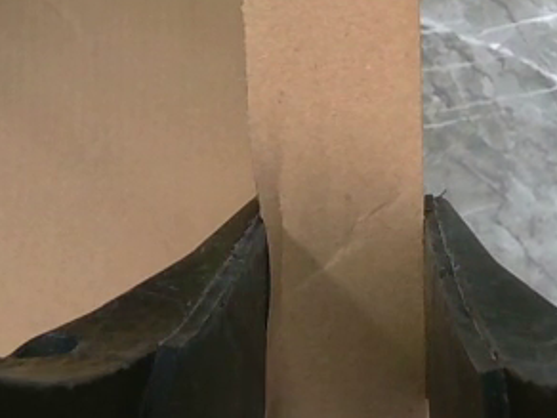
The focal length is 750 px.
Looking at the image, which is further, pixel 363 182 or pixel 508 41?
pixel 508 41

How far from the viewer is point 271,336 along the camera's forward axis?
126mm

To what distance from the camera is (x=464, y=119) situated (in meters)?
0.257

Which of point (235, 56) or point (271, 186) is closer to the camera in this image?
point (271, 186)

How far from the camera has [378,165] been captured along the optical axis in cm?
12.5

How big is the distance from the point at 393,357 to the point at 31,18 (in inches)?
6.92

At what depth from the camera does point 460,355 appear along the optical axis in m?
0.073

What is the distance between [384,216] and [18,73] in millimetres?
166

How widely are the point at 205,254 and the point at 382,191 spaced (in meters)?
0.032

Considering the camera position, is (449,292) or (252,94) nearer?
(449,292)

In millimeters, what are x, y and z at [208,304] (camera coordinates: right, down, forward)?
(-8, 11, 93)

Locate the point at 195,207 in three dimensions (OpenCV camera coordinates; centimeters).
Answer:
(-2.7, -0.1, 25.7)

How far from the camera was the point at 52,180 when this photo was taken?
255 mm

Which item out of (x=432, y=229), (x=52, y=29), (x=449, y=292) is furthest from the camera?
(x=52, y=29)

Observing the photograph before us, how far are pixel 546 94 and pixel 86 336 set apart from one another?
214mm

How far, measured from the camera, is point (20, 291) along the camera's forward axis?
0.261 metres

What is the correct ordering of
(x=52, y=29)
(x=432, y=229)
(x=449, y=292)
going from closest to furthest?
(x=449, y=292) → (x=432, y=229) → (x=52, y=29)

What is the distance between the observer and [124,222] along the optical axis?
25.7 centimetres

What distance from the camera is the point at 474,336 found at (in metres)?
0.079

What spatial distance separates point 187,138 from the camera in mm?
253

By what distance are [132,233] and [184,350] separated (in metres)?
0.186

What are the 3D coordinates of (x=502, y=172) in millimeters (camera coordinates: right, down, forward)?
(80, -13, 260)
